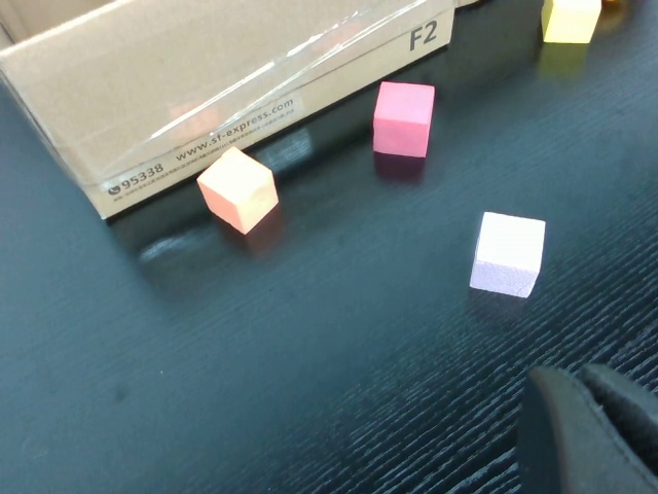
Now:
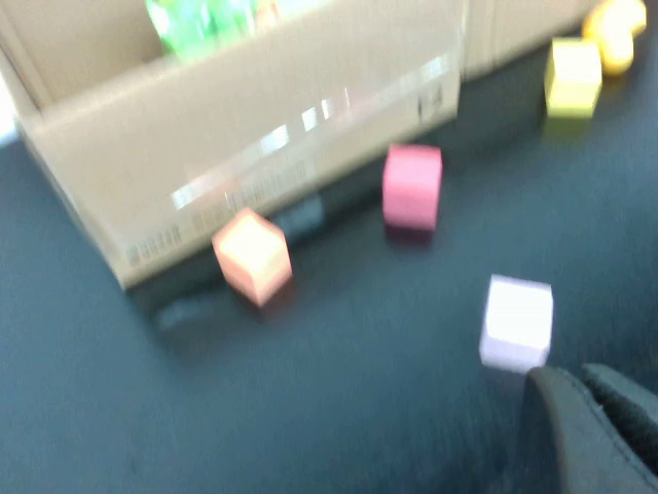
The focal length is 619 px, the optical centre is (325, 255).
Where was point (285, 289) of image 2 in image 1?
[272, 223]
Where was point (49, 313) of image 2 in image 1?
[35, 250]
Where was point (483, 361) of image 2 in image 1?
[473, 290]
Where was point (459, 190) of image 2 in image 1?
[451, 124]
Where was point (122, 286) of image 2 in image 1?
[108, 223]
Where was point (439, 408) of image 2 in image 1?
[428, 336]
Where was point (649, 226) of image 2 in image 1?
[646, 156]
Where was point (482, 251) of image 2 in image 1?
[474, 183]
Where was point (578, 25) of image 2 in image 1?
out of view
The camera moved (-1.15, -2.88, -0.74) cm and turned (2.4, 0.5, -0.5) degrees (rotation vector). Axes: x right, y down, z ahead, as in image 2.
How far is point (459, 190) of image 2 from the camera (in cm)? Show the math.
In image 1: (451, 124)
Lens distortion: small
Corrected for the turn = (451, 124) rotated by (-2.4, -0.5, 0.5) degrees = (445, 152)
Disparity in y = 152 - 190 = -38 px
Pixels from centre = 152 - 255 = -103 px
Depth = (focal length · move down - pixels from centre · move ahead) / disparity = (619 · (-2.88) - (-103) · (-0.74)) / (-38) = (-1782.72 - 76.22) / (-38) = -1858.94 / (-38) = 48.9 cm
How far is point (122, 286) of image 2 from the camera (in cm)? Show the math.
In image 1: (108, 223)
Lens distortion: small
Corrected for the turn = (108, 223) rotated by (-2.4, -0.5, 0.5) degrees = (102, 247)
Disparity in y = 247 - 286 = -39 px
Pixels from centre = 247 - 255 = -8 px
Depth = (focal length · move down - pixels from centre · move ahead) / disparity = (619 · (-2.88) - (-8) · (-0.74)) / (-39) = (-1782.72 - 5.92) / (-39) = -1788.64 / (-39) = 45.9 cm
